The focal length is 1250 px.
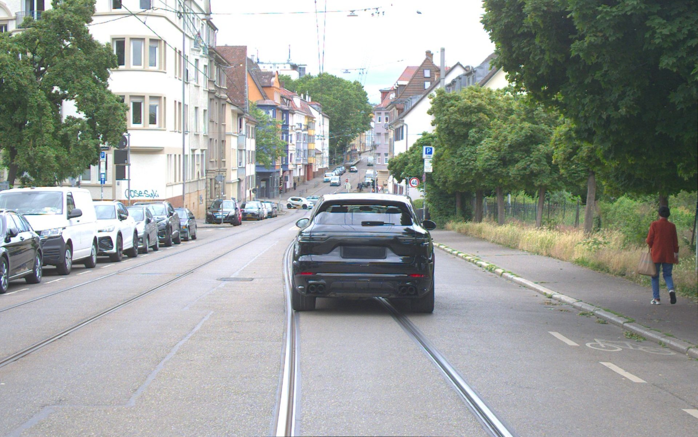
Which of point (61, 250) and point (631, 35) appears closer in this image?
point (631, 35)

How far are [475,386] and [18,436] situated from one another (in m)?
4.09

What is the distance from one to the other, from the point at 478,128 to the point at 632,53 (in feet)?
109

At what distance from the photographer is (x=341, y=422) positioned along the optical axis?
8774mm

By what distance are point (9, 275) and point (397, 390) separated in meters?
12.6

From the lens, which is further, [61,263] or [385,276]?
[61,263]

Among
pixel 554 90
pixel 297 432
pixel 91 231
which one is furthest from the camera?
pixel 91 231

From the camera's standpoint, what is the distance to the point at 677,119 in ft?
55.4

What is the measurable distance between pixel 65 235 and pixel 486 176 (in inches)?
972

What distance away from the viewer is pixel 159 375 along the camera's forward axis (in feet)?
36.3

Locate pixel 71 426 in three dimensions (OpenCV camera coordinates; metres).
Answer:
(-1.89, 1.45, 8.56)

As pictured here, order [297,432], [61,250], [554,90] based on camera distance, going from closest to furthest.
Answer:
1. [297,432]
2. [554,90]
3. [61,250]

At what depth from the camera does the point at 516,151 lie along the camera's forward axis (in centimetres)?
4095

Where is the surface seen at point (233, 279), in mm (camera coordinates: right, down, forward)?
(-2314, 1325, 25394)

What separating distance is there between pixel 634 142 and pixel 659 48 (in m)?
3.82

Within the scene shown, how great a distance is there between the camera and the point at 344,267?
53.1ft

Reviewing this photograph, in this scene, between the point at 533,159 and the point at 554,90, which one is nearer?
the point at 554,90

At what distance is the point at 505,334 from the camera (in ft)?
49.9

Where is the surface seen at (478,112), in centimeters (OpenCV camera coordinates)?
(515, -391, 4851)

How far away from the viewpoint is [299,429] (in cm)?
866

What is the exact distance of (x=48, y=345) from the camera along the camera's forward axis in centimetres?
1339

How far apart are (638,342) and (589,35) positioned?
164 inches

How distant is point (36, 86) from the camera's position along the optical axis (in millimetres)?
42846
